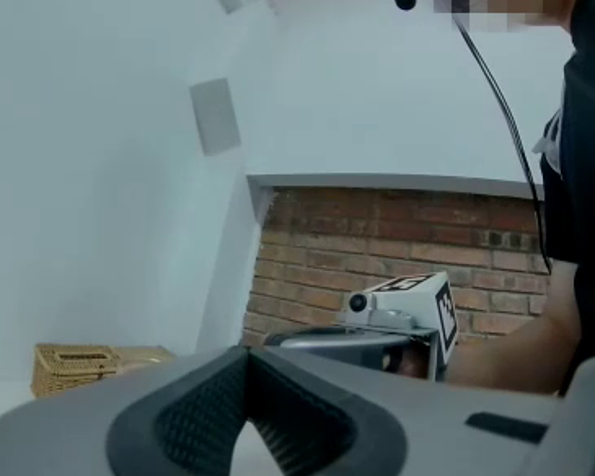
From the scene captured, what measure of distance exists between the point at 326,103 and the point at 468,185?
48.3cm

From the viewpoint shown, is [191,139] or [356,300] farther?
[191,139]

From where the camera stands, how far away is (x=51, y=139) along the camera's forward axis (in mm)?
311

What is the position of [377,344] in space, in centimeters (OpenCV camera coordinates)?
(5.5, 7.1, 16.0)

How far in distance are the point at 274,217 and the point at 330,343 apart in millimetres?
716

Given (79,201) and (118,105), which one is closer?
(79,201)

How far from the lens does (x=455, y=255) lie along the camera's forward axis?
0.66 meters

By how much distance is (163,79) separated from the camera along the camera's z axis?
1.824ft

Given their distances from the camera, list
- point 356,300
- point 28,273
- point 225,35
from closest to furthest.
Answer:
point 356,300 → point 28,273 → point 225,35

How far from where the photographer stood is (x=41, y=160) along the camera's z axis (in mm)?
299

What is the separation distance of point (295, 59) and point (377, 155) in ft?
1.82

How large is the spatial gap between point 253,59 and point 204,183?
467 mm

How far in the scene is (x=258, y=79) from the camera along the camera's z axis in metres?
0.76

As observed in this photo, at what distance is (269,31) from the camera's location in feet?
2.65

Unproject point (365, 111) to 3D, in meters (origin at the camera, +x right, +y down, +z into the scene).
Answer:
(0.217, -0.378, 0.703)

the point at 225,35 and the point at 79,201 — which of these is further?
the point at 225,35

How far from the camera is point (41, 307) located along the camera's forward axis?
319mm

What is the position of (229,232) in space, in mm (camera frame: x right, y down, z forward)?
(-197, -16, 690)

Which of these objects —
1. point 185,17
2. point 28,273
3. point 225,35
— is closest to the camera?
point 28,273

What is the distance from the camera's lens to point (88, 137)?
15.32 inches

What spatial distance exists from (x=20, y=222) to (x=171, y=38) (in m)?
0.66

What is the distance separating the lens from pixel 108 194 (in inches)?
17.95

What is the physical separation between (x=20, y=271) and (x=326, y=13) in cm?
140.5
